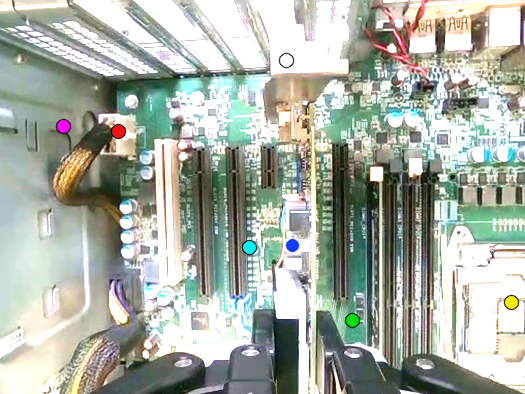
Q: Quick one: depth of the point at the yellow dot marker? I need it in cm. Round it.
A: It's roughly 23 cm from the lens.
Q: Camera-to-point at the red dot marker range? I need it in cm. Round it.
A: 23 cm from the camera.
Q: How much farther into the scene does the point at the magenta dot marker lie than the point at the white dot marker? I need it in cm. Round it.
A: Depth difference is 8 cm.
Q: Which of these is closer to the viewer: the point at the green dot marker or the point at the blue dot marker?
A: The point at the blue dot marker is nearer.
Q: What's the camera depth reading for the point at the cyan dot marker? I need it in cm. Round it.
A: Depth: 24 cm.
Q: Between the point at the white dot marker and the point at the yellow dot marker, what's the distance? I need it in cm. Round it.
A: 19 cm or so.
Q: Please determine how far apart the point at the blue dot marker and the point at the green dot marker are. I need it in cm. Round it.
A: Best guess: 10 cm.
